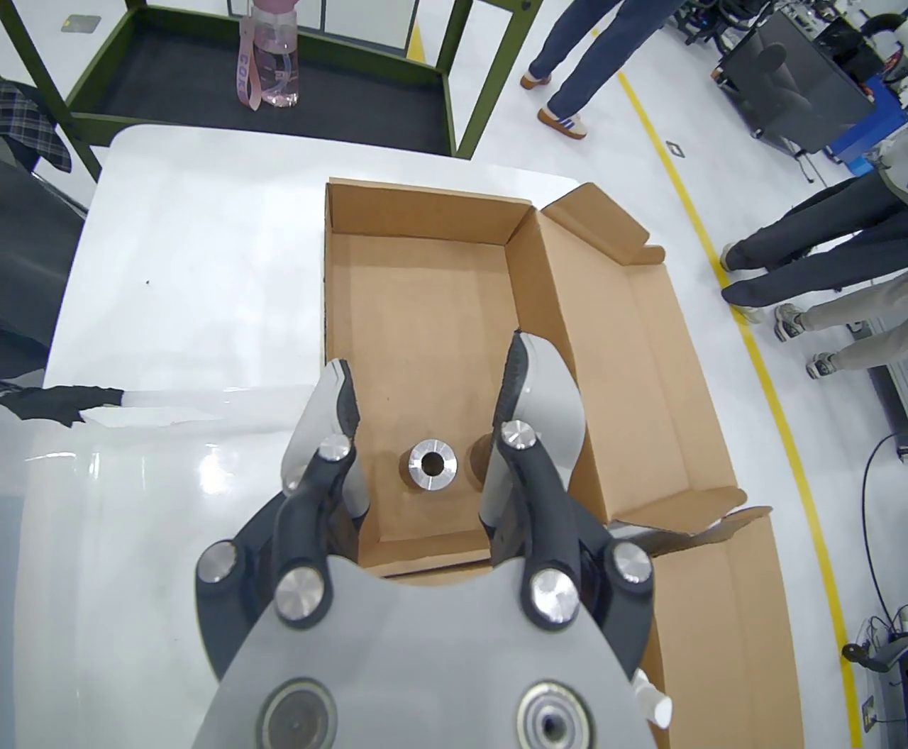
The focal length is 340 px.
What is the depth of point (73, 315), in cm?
27.5
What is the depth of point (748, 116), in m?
2.305
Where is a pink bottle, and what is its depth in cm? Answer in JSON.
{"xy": [275, 16], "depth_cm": 51.0}
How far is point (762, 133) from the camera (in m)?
2.195
